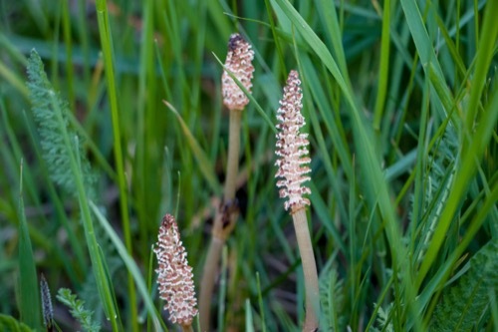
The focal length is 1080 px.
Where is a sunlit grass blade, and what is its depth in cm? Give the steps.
Position in the image: (128, 266)
Edges: (92, 202), (161, 330)
Apparent span = √((161 - 92)² + (330 - 202)²) = 145 px
Actual span ≈ 3.2 cm
Depth = focal length × actual span / apparent span = 1080 × 3.2 / 145 = 23.8 cm
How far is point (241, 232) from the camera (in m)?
0.334
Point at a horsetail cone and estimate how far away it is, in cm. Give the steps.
Position in the image: (292, 147)
Edges: (291, 71), (294, 210)
Apparent span = √((294 - 291)² + (210 - 71)²) = 139 px
Actual span ≈ 3.1 cm
Depth = focal length × actual span / apparent span = 1080 × 3.1 / 139 = 24.1 cm
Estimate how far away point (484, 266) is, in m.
0.239
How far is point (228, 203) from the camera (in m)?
0.295
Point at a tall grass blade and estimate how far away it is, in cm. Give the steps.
Position in the image: (28, 272)
Edges: (22, 163), (34, 328)
Apparent span = √((34 - 22)² + (328 - 163)²) = 165 px
Actual span ≈ 4.1 cm
Depth = focal length × actual span / apparent span = 1080 × 4.1 / 165 = 26.8 cm
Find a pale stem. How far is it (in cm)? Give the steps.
Position in the image: (307, 269)
Edges: (300, 208), (314, 330)
Apparent span = √((314 - 300)² + (330 - 208)²) = 123 px
Actual span ≈ 2.9 cm
Depth = focal length × actual span / apparent span = 1080 × 2.9 / 123 = 25.5 cm
